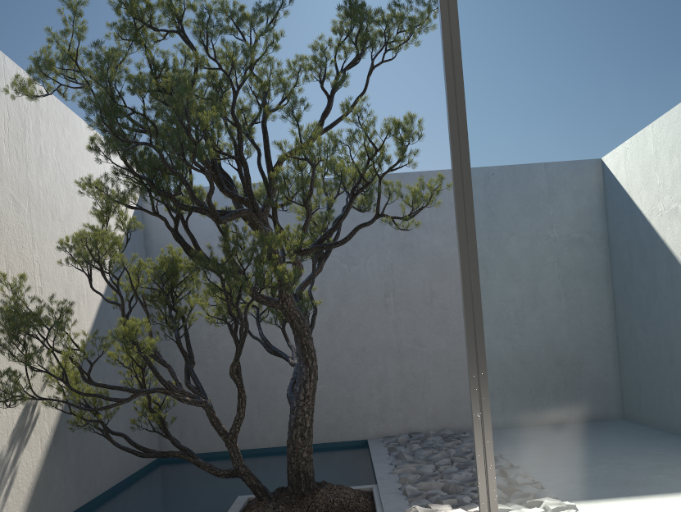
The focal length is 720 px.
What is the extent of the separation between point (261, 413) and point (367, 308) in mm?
1541

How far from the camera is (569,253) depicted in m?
1.71

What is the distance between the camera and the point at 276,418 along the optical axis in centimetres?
743

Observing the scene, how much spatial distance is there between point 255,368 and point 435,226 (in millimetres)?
2403

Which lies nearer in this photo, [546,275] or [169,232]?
[546,275]

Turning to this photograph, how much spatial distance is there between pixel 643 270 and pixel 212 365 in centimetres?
624

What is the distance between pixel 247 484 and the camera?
4.48 m

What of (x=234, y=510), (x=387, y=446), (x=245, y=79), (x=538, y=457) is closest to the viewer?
(x=538, y=457)

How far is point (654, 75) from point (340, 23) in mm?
2803

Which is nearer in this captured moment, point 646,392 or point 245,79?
point 646,392

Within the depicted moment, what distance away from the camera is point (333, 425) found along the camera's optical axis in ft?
24.3

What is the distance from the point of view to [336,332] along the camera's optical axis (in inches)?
296

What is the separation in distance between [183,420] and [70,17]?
445 centimetres

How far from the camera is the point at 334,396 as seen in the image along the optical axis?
7.45 m

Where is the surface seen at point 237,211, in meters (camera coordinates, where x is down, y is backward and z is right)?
(-0.25, -4.14, -0.58)

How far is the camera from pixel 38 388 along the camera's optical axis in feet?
15.3

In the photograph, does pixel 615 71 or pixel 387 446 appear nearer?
pixel 615 71

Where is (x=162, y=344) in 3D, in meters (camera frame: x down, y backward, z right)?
(0.91, -7.52, -1.84)

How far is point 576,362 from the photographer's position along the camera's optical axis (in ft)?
5.52

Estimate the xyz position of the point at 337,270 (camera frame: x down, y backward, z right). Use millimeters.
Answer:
(153, -7600, -33)

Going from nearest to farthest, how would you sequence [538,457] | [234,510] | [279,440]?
[538,457]
[234,510]
[279,440]

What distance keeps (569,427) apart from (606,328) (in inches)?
9.8

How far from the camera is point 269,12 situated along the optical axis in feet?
14.4
